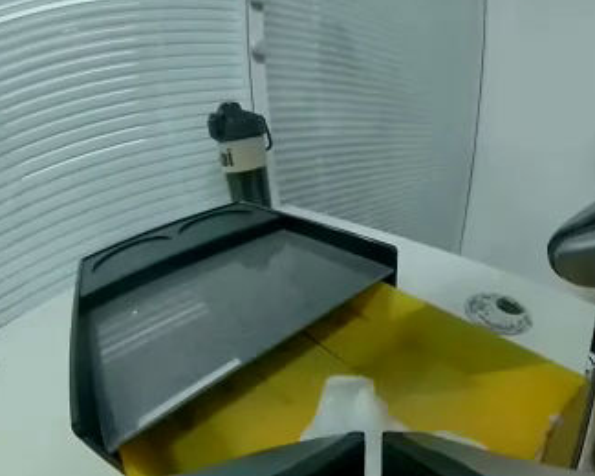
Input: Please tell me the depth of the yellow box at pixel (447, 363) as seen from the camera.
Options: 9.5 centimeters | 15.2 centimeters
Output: 15.2 centimeters
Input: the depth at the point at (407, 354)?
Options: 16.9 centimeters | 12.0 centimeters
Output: 16.9 centimeters
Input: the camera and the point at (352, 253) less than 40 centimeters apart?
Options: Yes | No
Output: Yes
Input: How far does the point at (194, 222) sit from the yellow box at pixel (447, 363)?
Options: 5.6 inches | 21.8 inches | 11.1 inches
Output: 11.1 inches
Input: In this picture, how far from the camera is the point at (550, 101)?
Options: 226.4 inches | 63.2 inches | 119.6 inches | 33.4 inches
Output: 33.4 inches
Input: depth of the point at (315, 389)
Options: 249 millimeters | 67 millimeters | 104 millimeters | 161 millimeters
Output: 161 millimeters
